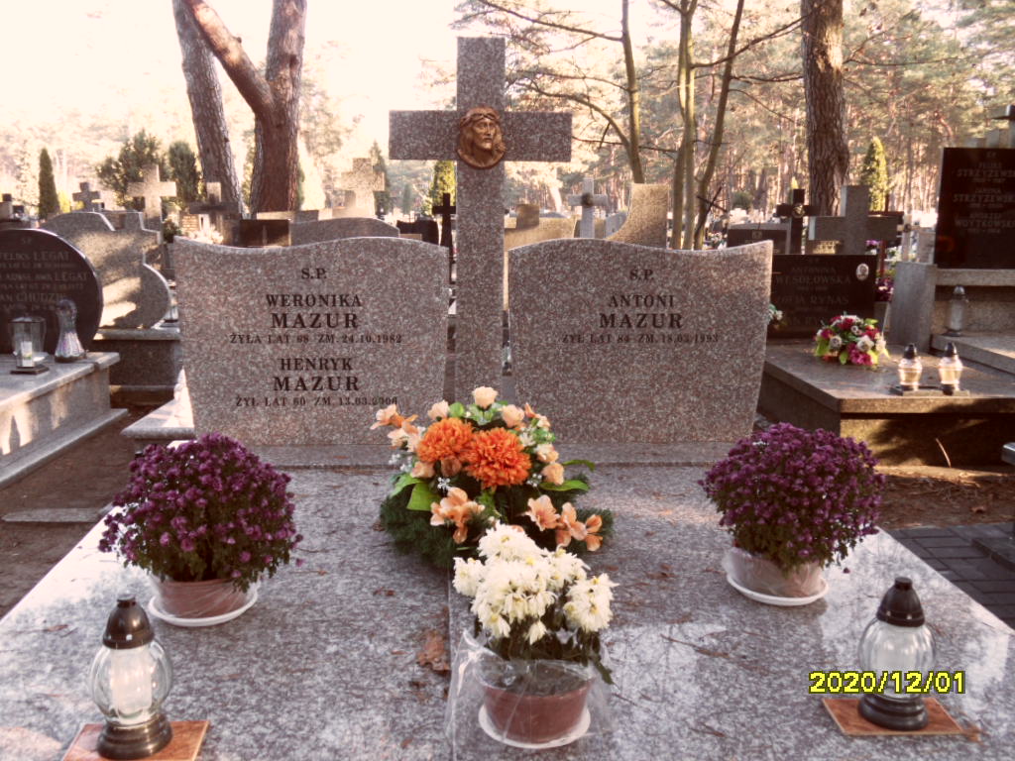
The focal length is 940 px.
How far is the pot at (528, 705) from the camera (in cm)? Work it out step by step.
Edge pixels: (478, 712), (589, 712)
Physical size: about 18.3 cm
Size in pixels = 589 - 478 = 111 px
Distance = focal length * physical size / size in pixels = 940 * 18.3 / 111 = 155.0 cm
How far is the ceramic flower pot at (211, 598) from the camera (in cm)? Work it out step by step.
Edge pixels: (149, 600), (252, 606)
Physical size: about 21.6 cm
Size in pixels = sqrt((252 - 149)^2 + (606 - 600)^2) = 103 px
Distance = focal length * physical size / size in pixels = 940 * 21.6 / 103 = 197.1 cm
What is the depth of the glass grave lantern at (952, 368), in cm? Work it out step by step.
Edge pixels: (950, 341), (950, 394)
Physical size: about 26.9 cm
Size in pixels = 394 - 341 = 53 px
Distance = focal length * physical size / size in pixels = 940 * 26.9 / 53 = 477.1 cm
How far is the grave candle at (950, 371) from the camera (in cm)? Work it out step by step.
Edge pixels: (953, 342), (947, 394)
Physical size: about 26.6 cm
Size in pixels = sqrt((953 - 947)^2 + (394 - 342)^2) = 52 px
Distance = focal length * physical size / size in pixels = 940 * 26.6 / 52 = 480.8 cm
